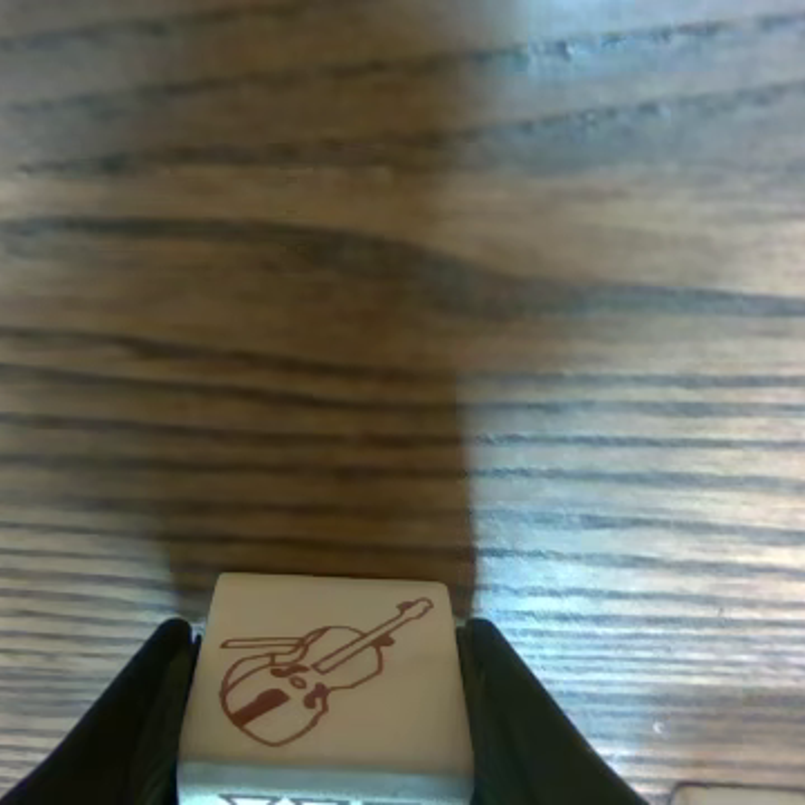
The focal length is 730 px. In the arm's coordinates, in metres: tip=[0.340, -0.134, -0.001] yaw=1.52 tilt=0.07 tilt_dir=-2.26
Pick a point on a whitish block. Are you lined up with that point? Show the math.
Whitish block: at (325, 718)
Spot straight below the gripper: (307, 661)
Offset right in the image ≈ 0.003 m
Offset up in the image ≈ 0.006 m (as if seen from straight overhead; perspective puts the point's pixel below the landing spot)
Image right, in the arm's axes = (cos(yaw), sin(yaw)) = (cos(1.52), sin(1.52)) = (0.051, 0.999)
Image up, in the arm's axes = (-sin(yaw), cos(yaw)) = (-0.999, 0.051)
Move = offset right × image right + offset up × image up = 0.003 × (0.051, 0.999) + 0.006 × (-0.999, 0.051) = (-0.006, 0.003) m
Goal = tip + move = (0.340, -0.134) + (-0.006, 0.003) = (0.334, -0.131) m
Distance to move = √((-0.006)² + 0.003²) = 0.007 m
Lined up (within 0.02 m)? 0.007 < 0.02, so yes
